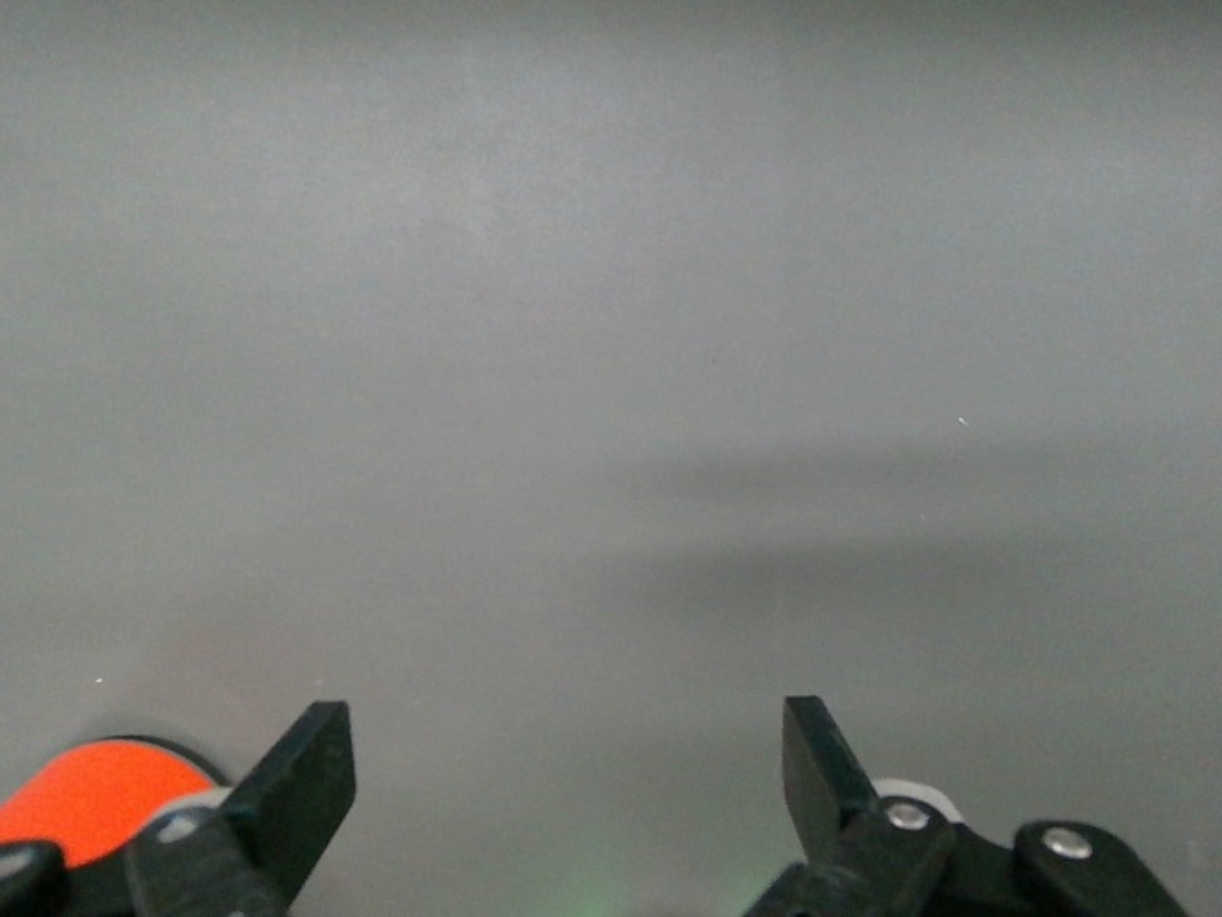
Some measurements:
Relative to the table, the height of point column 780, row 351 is 0.000 meters.
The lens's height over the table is 0.542 meters.
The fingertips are 0.397 meters off the table.
